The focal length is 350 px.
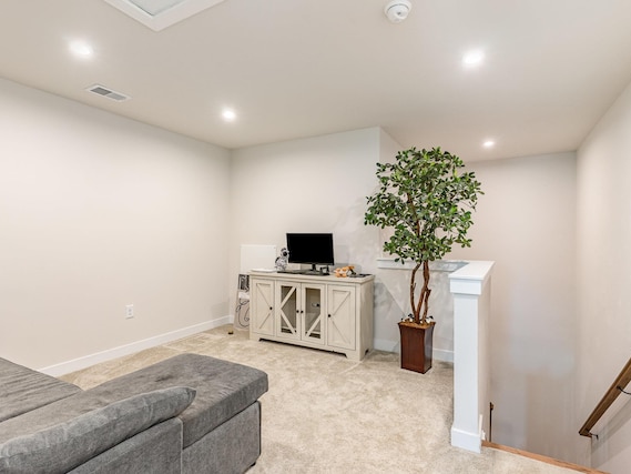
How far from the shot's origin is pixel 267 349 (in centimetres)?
383

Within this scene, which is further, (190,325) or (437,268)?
(190,325)

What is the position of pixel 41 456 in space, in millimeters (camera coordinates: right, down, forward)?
(-764, 612, 964)

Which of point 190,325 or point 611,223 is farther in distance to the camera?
point 190,325

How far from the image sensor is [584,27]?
6.74 ft

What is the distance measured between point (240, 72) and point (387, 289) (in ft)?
8.50

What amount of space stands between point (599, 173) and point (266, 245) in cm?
373

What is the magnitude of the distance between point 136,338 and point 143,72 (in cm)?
265

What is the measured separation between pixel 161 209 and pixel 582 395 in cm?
525

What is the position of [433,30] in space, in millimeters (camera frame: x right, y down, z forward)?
(703, -1235, 2104)

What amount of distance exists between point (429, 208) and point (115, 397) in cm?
268

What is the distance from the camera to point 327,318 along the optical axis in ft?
12.0

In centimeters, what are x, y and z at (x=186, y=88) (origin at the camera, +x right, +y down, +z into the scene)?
(-109, -125, 293)

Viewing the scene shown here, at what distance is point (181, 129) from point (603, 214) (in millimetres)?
4470

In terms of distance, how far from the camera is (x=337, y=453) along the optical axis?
2.01m

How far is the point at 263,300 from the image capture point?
408cm

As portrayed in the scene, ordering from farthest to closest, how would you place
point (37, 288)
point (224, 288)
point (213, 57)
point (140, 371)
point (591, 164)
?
point (224, 288) → point (591, 164) → point (37, 288) → point (213, 57) → point (140, 371)

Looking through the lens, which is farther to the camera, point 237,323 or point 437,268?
point 237,323

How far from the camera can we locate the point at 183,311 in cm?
428

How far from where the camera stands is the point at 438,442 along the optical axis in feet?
7.00

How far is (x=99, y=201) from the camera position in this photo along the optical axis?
3411mm

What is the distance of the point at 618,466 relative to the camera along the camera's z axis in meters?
2.53

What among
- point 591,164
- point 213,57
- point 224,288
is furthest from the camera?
point 224,288
